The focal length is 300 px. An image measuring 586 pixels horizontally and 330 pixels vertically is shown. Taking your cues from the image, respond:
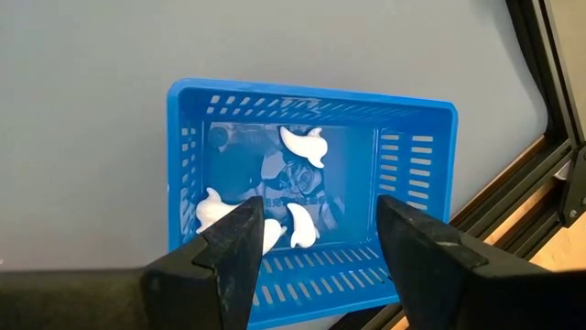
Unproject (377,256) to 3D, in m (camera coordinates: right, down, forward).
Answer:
(0.061, 0.065, 0.208)

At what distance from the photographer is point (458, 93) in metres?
0.240

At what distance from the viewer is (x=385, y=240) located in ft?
0.322

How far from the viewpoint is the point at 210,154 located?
180mm

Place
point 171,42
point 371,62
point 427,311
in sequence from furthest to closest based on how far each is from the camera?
1. point 371,62
2. point 171,42
3. point 427,311

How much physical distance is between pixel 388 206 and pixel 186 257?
0.204 feet

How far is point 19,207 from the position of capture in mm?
151

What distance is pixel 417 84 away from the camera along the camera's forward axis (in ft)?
0.743

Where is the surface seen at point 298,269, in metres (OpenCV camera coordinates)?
(0.005, 0.067, 0.188)

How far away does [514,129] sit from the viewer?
0.870 ft

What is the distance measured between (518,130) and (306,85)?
0.688 ft

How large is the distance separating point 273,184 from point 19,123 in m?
0.137

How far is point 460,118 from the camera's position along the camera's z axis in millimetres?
243

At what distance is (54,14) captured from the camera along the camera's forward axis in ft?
0.489

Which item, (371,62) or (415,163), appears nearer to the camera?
(415,163)

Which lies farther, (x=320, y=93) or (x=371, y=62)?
(x=371, y=62)

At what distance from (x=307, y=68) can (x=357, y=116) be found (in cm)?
4.8
